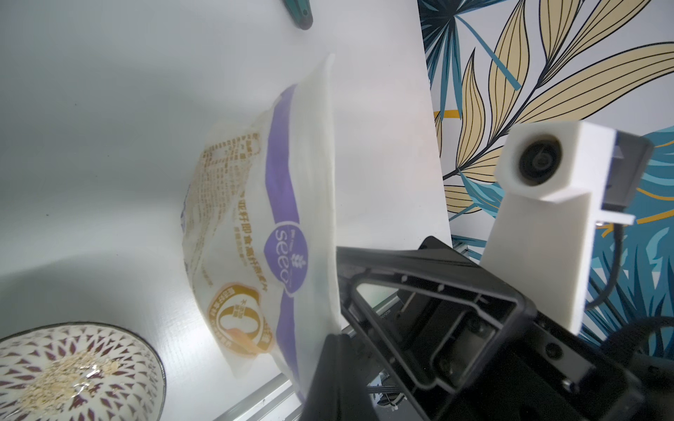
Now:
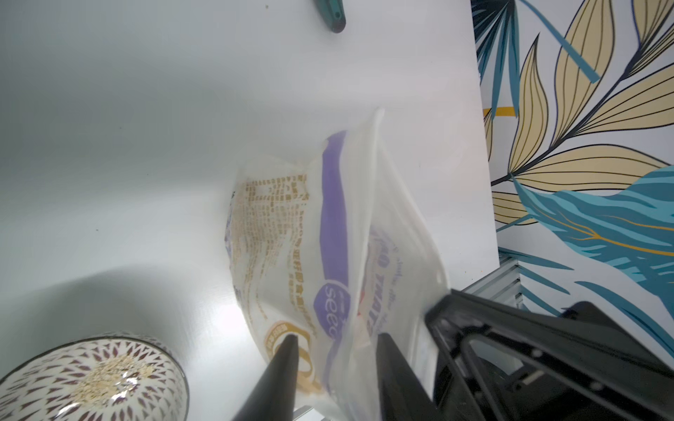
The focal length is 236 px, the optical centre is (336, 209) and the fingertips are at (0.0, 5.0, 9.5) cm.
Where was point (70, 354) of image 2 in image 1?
[17, 352]
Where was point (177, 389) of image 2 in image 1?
[150, 380]
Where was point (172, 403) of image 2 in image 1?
[143, 397]
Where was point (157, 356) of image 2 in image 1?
[124, 349]
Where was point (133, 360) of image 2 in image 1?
[94, 356]
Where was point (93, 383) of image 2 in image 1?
[45, 386]
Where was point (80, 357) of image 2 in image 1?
[29, 356]
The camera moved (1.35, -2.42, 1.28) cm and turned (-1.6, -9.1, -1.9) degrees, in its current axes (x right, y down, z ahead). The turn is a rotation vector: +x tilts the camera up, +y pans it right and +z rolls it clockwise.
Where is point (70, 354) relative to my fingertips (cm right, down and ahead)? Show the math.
In image 1: (17, 352)
Lens distortion: small
Without the rotation = (17, 352) rotated by (1.6, 9.1, 1.9) degrees = (105, 312)
Parallax in y = 312 − 354 = -42 px
Pixels from centre = 312 − 209 = 103 px
Depth = (focal length × move down − pixels from centre × move ahead) / parallax = (236 × (-2.42) − 103 × 1.28) / (-42) = (-571.12 − 131.84) / (-42) = -702.96 / (-42) = 16.7 cm
Right of the camera ≈ -18.9 cm
Down from the camera ≈ 9.6 cm
Offset = (right, down, depth) − fingertips = (-18.9, 9.6, 16.7) − (0.0, 5.0, 9.5) = (-18.9, 4.6, 7.2) cm
Would the fingertips close on that exact spot? no
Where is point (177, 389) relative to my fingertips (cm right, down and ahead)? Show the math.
In image 1: (150, 380)
Lens distortion: small
Without the rotation = (150, 380) rotated by (1.6, 9.1, 1.9) degrees = (202, 349)
Parallax in y = 349 − 389 = -40 px
Pixels from centre = 349 − 209 = 140 px
Depth = (focal length × move down − pixels from centre × move ahead) / parallax = (236 × (-2.42) − 140 × 1.28) / (-40) = (-571.12 − 179.2) / (-40) = -750.32 / (-40) = 18.8 cm
Right of the camera ≈ -12.6 cm
Down from the camera ≈ 13.5 cm
Offset = (right, down, depth) − fingertips = (-12.6, 13.5, 18.8) − (0.0, 5.0, 9.5) = (-12.6, 8.5, 9.3) cm
Would the fingertips close on that exact spot? no
